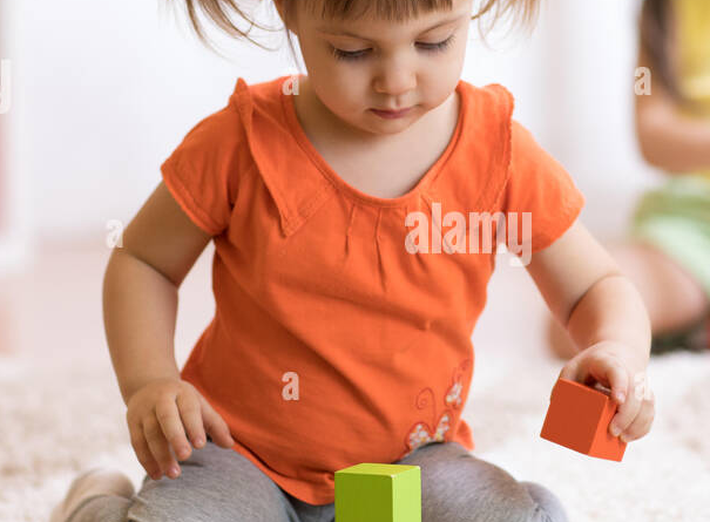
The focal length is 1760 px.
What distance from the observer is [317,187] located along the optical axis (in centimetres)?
113

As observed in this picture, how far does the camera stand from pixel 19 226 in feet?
9.06

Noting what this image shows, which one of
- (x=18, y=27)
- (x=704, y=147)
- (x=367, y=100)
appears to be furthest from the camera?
(x=18, y=27)

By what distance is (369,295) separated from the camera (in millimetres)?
1138

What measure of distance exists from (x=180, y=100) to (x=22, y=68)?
0.84ft

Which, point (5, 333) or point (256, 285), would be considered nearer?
point (256, 285)

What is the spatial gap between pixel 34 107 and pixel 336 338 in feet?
6.23

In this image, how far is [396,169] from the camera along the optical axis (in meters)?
1.15

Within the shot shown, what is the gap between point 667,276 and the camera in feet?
6.45

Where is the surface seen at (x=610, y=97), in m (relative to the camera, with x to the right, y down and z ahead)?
(0.43, -0.28, 2.97)

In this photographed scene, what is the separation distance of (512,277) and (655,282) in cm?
64

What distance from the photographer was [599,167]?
9.77 ft

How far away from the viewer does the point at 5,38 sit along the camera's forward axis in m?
2.72

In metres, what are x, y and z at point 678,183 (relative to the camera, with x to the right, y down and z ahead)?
(0.38, -0.09, 2.04)

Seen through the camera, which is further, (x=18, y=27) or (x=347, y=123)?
(x=18, y=27)

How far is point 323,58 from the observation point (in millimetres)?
1062

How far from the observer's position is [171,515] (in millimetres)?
1065

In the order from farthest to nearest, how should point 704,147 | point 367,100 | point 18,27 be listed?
point 18,27 > point 704,147 > point 367,100

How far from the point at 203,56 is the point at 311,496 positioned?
1.84 metres

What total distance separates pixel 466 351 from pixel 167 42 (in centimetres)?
182

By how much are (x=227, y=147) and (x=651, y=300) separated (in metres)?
0.91

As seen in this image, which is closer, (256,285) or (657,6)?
(256,285)

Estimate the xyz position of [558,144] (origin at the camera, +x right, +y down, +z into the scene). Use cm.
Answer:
(35, -20, 301)
